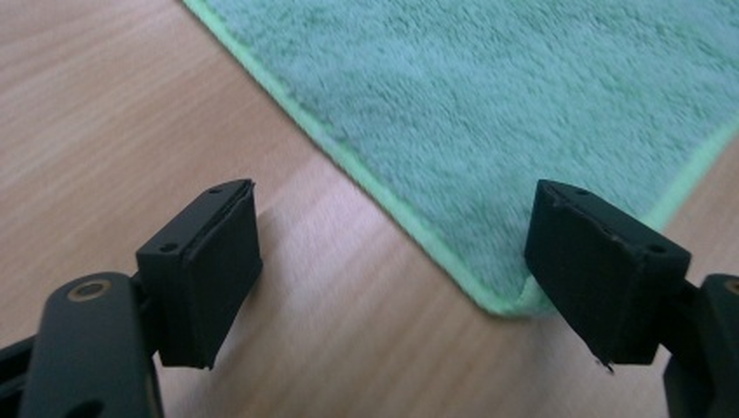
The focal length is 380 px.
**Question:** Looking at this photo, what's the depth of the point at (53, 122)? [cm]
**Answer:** About 11.4 cm from the camera.

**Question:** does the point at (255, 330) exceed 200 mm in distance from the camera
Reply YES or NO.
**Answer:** NO.

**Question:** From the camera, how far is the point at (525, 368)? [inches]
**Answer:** Maybe 3.9 in.

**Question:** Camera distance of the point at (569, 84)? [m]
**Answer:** Roughly 0.120 m from the viewpoint.

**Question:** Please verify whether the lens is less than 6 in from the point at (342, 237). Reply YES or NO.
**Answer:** YES.

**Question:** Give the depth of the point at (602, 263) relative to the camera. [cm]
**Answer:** It's roughly 7.0 cm from the lens.

